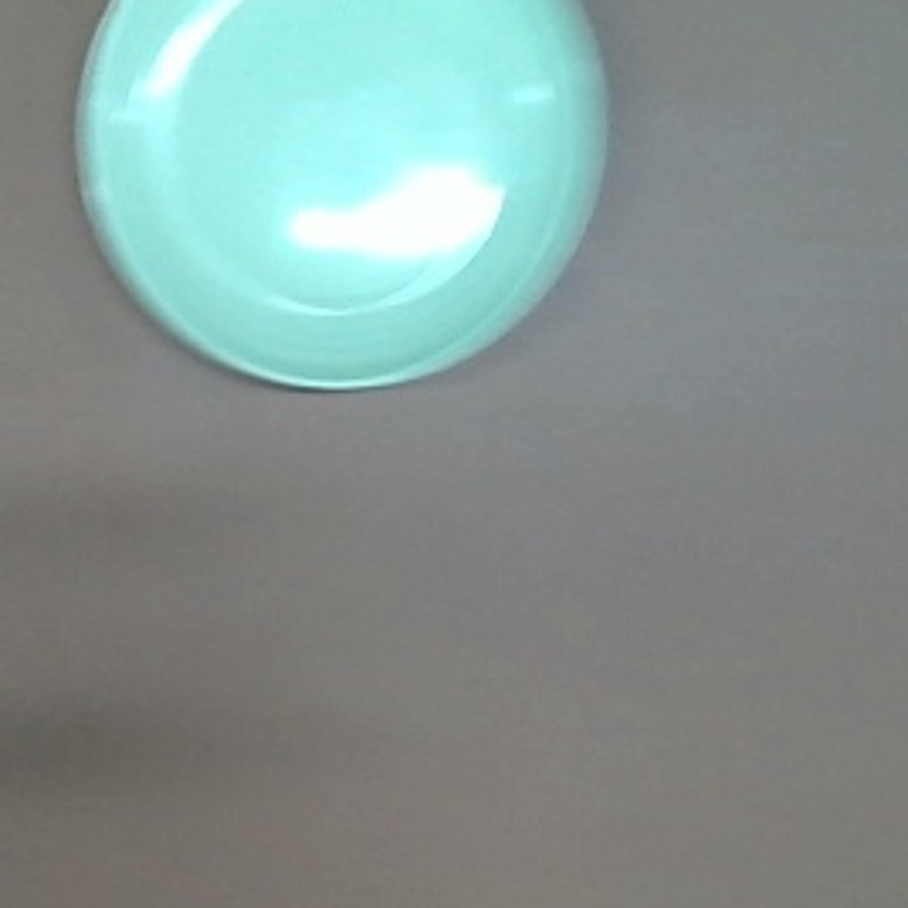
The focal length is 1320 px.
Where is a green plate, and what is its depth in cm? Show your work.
Location: (340, 127)
Endpoints: (76, 125), (608, 125)
Apparent size = 608 - 76 = 532 px
Real size ~ 21.0 cm
Distance from the camera = focal length * real size / apparent size = 1320 * 21.0 / 532 = 52.1 cm
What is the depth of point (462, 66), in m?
0.517
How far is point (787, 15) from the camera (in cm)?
51.6
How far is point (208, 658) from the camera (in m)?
0.570
